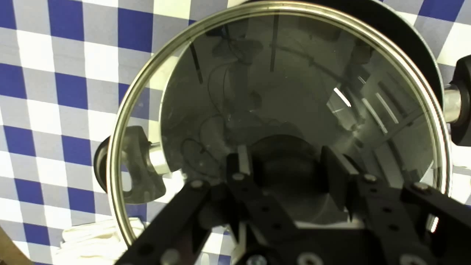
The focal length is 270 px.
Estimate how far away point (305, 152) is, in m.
0.165
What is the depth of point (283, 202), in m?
0.154
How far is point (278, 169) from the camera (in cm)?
15.6
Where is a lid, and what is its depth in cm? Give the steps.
Pixel: (280, 68)
Edges: (112, 135), (428, 84)
Apparent span = √((428 − 112)² + (135 − 84)²) = 320 px
Actual span ≈ 24.1 cm
Distance = focal length × actual span / apparent span = 270 × 24.1 / 320 = 20.3 cm
